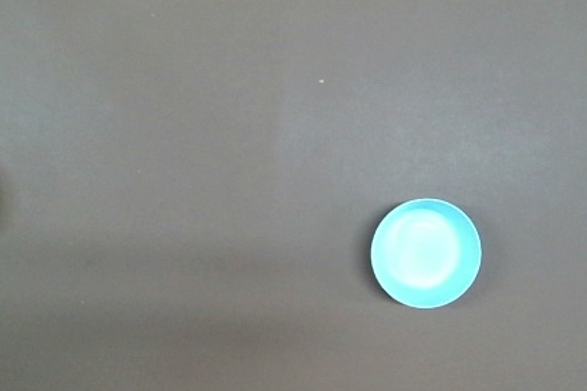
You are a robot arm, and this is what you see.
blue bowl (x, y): [425, 255]
